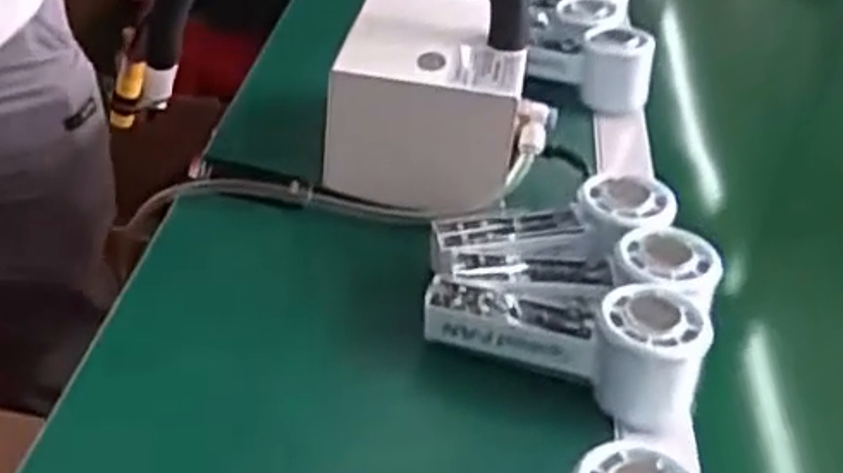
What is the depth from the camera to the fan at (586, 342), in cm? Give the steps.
Edge pixels: (428, 284), (700, 375)
Actual size parallel to the image plane: about 16.1 cm
Size in the image = sqrt((700 - 428)^2 + (375 - 284)^2) = 287 px
Focal length: about 1000 px
Depth = focal length * actual size / size in the image = 1000 * 16.1 / 287 = 56.1 cm
